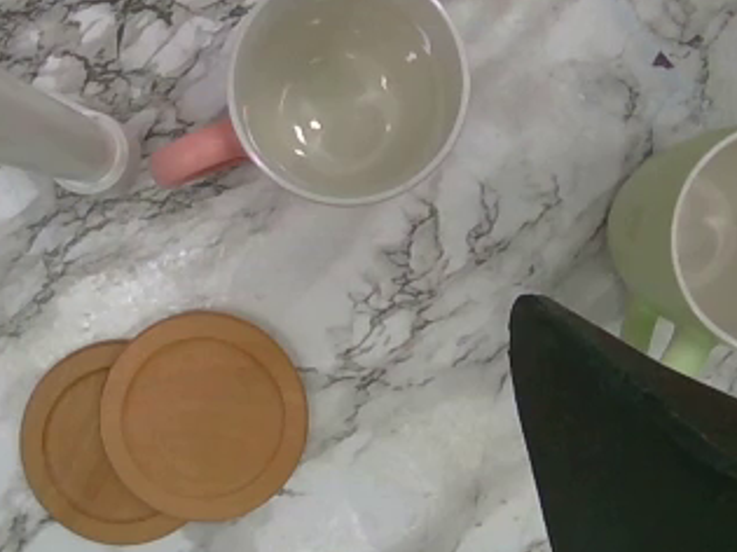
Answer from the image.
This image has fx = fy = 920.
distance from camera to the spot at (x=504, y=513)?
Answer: 42.3 centimeters
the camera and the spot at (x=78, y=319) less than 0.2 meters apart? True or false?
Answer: false
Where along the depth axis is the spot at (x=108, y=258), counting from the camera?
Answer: 40.3 centimeters
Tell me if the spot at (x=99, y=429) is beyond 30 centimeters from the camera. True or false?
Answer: true
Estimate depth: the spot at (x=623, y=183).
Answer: 41.7 centimeters
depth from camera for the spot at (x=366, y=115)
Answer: 39.9 centimeters
